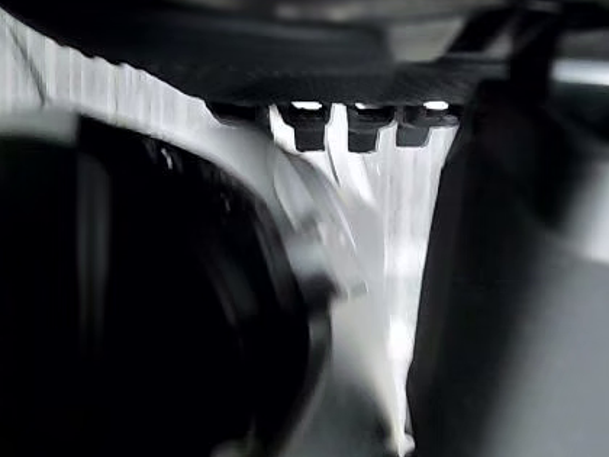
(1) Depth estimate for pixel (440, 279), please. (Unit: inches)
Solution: 2.4 inches
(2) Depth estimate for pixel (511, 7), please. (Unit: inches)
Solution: 1.7 inches
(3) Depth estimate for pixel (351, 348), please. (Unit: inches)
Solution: 3.1 inches
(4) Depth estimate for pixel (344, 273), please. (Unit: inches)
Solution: 3.8 inches
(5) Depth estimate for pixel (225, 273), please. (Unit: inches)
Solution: 3.6 inches
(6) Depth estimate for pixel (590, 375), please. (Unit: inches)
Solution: 1.7 inches
